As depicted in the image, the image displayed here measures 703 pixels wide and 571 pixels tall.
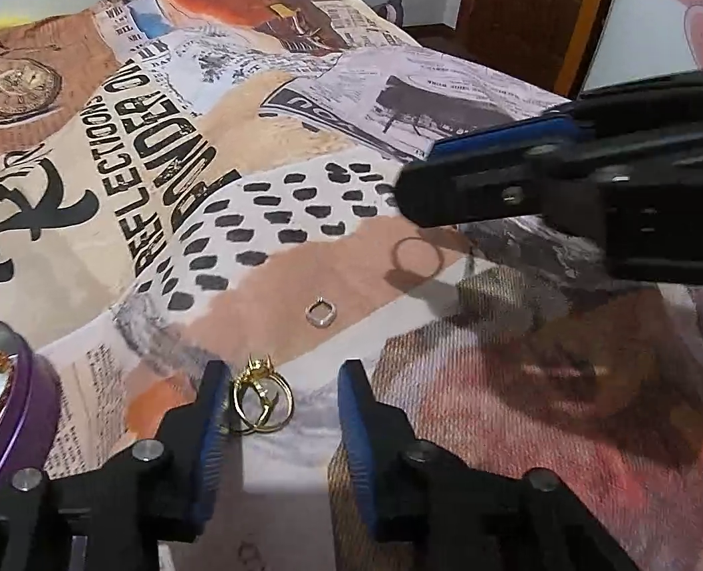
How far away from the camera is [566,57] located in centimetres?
96.2

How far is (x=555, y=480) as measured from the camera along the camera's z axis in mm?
72

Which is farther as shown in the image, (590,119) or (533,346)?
(533,346)

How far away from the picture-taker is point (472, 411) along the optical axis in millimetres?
121

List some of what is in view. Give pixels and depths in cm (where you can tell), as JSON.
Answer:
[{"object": "newspaper-print bedspread", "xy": [178, 187], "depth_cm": 20.9}, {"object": "purple heart tin", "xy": [31, 408], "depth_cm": 12.0}, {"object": "small silver ring", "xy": [321, 314]}]

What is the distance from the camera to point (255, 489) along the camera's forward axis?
0.344 feet

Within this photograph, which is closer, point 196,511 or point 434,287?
point 196,511

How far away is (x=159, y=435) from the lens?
3.23 inches

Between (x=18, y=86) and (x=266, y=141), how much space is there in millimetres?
449

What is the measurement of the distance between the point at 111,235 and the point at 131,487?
0.176 m

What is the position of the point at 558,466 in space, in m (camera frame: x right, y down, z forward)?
(0.063, 0.052, 0.101)

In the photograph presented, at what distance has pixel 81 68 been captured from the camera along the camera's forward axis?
0.422 metres

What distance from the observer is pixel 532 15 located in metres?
1.487

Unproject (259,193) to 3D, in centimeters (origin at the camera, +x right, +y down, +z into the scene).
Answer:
(-4.0, -4.0, 17.3)

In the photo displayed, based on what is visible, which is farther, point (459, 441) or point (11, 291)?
point (11, 291)

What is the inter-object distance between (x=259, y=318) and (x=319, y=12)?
1.872 ft

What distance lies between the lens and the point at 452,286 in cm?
15.4

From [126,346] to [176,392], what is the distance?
0.046 metres
